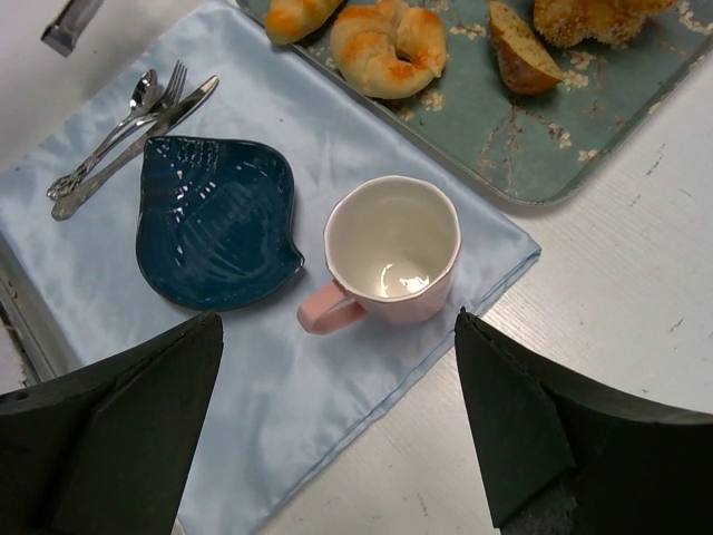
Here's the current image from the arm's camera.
Question: What's the distance to the spot at pixel (x=475, y=193) from the camera position (mm)? Tell me briefly.
Answer: The depth of the spot at pixel (x=475, y=193) is 373 millimeters.

Question: Locate any bread and estimate the distance from the camera (mm).
Answer: (x=388, y=45), 391 millimeters

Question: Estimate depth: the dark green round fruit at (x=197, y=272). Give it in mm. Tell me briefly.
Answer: I don't see a dark green round fruit.

